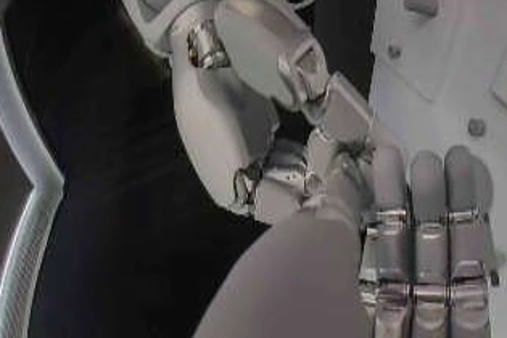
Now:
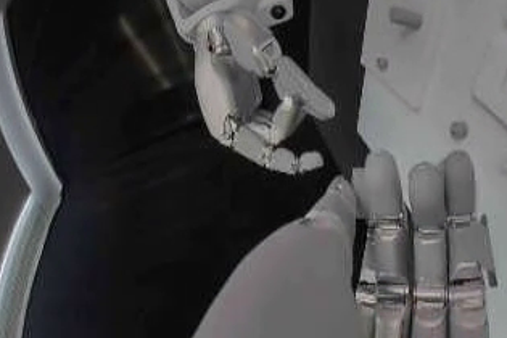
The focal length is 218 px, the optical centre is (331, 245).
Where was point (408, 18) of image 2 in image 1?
[423, 5]
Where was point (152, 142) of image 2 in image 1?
[154, 130]
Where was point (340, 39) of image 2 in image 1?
[348, 24]
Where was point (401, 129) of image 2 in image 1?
[413, 122]
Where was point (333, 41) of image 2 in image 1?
[341, 26]
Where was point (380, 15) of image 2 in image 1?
[393, 0]
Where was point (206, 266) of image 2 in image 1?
[210, 255]
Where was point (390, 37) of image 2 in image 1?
[403, 24]
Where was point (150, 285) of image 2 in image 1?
[154, 275]
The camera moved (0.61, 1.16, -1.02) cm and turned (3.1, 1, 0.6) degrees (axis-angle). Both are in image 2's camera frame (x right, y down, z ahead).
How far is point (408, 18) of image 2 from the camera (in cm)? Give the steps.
Match in image 1: (423, 5)
Lens distortion: too large to triangulate
Depth by eye: about 17.7 cm
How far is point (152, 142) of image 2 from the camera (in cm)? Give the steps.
Match in image 1: (154, 130)
Lens distortion: too large to triangulate
Depth by eye: about 110.7 cm
